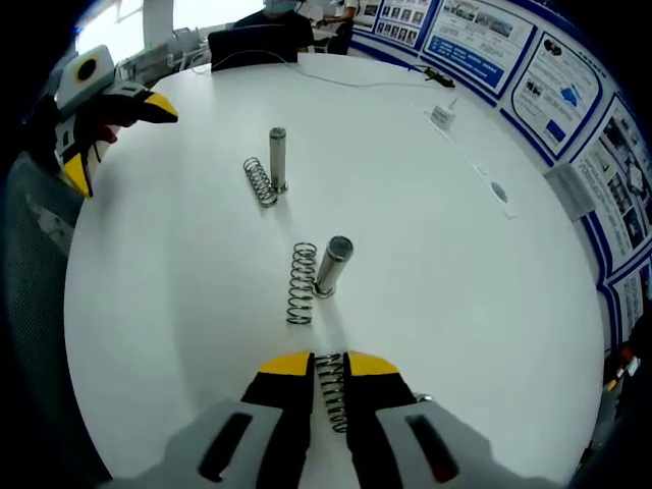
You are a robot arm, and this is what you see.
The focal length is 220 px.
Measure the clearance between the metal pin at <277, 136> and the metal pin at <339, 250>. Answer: 8.2 cm
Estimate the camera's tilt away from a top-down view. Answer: 30°
